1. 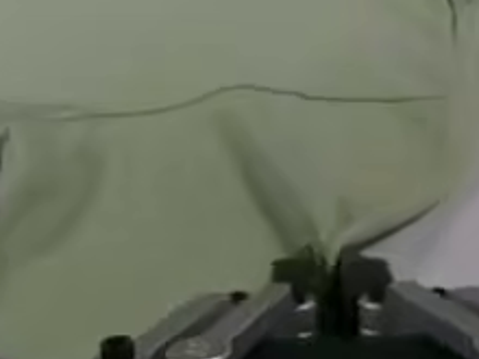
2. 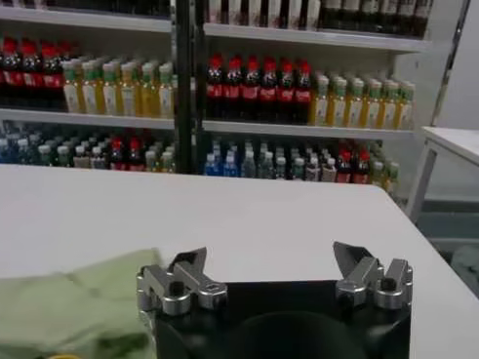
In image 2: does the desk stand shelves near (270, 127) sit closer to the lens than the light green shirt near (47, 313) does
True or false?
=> False.
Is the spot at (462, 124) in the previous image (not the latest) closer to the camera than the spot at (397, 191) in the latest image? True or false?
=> True.
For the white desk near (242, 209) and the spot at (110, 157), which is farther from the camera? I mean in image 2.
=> The spot at (110, 157).
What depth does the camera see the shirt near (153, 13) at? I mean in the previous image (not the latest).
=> ~35.9 centimetres.
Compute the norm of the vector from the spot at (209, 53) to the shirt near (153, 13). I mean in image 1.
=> ~4.9 centimetres.
